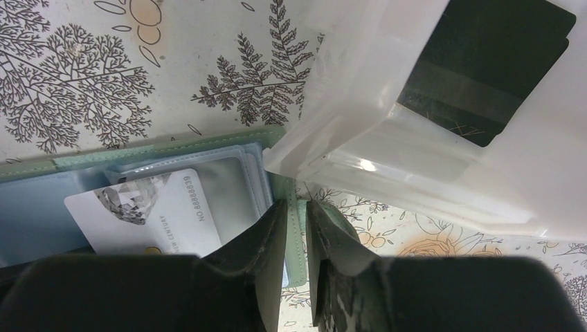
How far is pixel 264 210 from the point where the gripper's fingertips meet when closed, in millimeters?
15

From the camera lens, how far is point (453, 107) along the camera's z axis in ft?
0.438

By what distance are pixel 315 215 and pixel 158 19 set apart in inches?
3.69

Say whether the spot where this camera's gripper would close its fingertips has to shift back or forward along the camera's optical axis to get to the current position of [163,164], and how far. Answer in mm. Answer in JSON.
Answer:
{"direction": "back", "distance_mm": 19}

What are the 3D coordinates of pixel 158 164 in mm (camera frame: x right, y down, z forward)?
(-60, -2, 130)

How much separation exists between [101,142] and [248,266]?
10.3cm

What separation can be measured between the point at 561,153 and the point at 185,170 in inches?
7.49

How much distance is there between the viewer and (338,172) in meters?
0.145

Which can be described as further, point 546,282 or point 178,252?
point 178,252

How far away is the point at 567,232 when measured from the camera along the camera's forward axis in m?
0.185

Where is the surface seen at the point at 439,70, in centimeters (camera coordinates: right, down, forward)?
(6.1, -4.2, 12.6)

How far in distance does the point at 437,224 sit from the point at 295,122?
0.105 m

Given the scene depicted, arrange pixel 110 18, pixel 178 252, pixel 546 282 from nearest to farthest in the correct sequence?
pixel 546 282 < pixel 110 18 < pixel 178 252

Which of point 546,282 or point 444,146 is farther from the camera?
point 444,146

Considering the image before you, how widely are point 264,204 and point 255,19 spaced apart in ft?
0.264

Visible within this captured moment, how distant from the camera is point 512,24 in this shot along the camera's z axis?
0.390 ft

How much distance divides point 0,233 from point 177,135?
9.6cm

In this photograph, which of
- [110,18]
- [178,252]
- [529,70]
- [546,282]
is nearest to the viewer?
[546,282]

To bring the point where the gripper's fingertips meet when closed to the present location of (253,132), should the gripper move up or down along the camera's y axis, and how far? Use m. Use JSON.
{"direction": "up", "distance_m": 0.035}

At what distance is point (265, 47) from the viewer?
0.118 metres

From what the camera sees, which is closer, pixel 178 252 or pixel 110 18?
pixel 110 18

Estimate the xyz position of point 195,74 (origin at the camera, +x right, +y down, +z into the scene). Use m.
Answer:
(-0.041, -0.038, 0.120)

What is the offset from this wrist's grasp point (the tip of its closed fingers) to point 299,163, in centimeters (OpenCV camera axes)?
(0.2, -2.1, -3.4)

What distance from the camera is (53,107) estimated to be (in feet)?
0.396

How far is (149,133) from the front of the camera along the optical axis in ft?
0.426

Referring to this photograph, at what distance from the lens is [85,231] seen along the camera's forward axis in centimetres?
13.5

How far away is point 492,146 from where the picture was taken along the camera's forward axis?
14.8 centimetres
